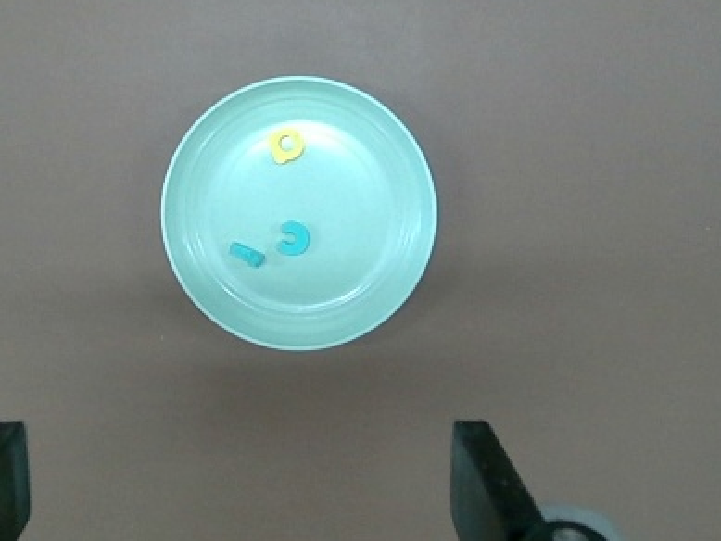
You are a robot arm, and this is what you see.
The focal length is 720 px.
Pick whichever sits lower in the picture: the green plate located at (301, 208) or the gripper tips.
The gripper tips.

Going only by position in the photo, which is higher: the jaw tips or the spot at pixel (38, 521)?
The jaw tips.

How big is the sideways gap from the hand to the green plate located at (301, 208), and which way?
0.020 m right.

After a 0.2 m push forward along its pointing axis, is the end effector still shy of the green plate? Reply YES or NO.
YES.

